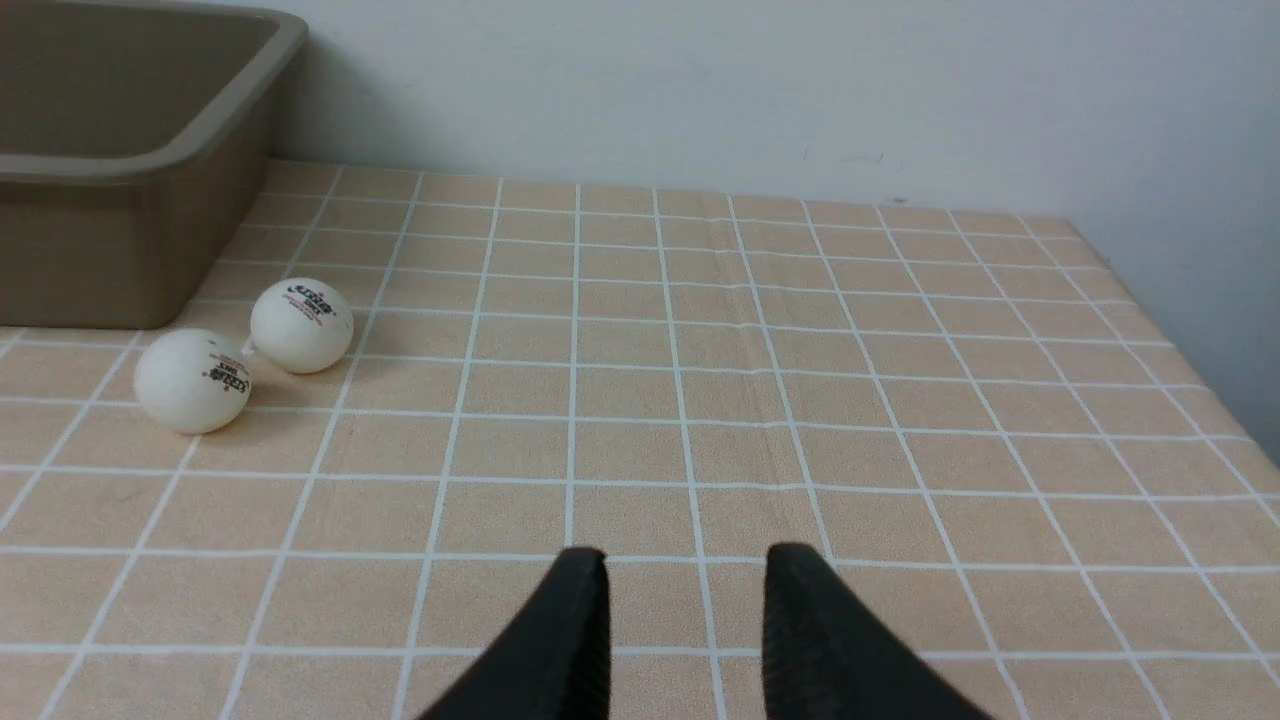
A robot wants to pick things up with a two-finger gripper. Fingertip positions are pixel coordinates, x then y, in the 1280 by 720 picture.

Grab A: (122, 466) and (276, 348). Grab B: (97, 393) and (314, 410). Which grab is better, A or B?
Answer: B

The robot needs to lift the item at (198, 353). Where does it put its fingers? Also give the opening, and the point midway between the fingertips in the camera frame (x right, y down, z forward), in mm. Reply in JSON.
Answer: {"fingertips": [[116, 411], [284, 399]], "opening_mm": 60, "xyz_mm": [-179, 11, 356]}

